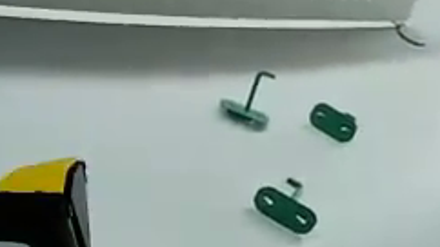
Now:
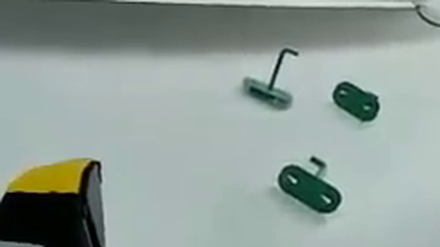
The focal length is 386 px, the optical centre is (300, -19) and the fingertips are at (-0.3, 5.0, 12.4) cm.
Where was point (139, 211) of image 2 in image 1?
[119, 228]
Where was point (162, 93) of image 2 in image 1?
[141, 114]
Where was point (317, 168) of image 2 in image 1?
[293, 189]
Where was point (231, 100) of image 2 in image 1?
[209, 122]
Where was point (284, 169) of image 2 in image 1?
[260, 191]
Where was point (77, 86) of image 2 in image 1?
[57, 105]
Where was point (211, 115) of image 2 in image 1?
[189, 136]
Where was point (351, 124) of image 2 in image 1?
[328, 145]
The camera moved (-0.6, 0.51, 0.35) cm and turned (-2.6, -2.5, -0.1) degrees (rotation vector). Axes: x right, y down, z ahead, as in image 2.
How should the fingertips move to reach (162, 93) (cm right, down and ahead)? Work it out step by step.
In image 1: (141, 114)
Lens distortion: too large to triangulate
Estimated depth ≈ 28.1 cm
Right of the camera ≈ -10.8 cm
Down from the camera ≈ 8.8 cm
From the fingertips = (right, down, depth) − fingertips = (-10.8, 8.8, 28.1) − (-0.3, 5.0, 12.4) = (-10.5, 3.8, 15.7) cm
Would the fingertips close on that exact spot? no
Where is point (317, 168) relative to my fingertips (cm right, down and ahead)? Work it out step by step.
In image 1: (293, 189)
Lens distortion: too large to triangulate
Estimated depth ≈ 26.3 cm
Right of the camera ≈ 1.3 cm
Down from the camera ≈ 14.0 cm
From the fingertips = (right, down, depth) − fingertips = (1.3, 14.0, 26.3) − (-0.3, 5.0, 12.4) = (1.6, 9.0, 13.9) cm
Would the fingertips close on that exact spot? no
